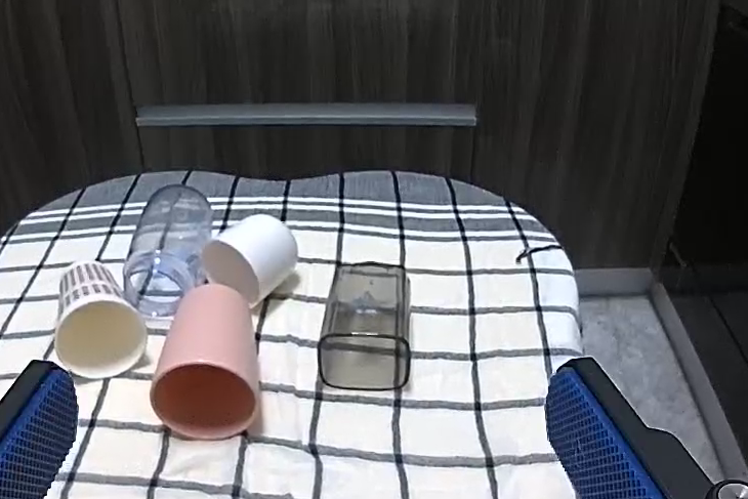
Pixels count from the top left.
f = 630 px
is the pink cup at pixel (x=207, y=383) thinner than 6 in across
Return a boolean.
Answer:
true
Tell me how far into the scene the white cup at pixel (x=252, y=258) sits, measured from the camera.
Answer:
20.3 in
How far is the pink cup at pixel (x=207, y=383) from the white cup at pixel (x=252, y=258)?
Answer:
4.7 in
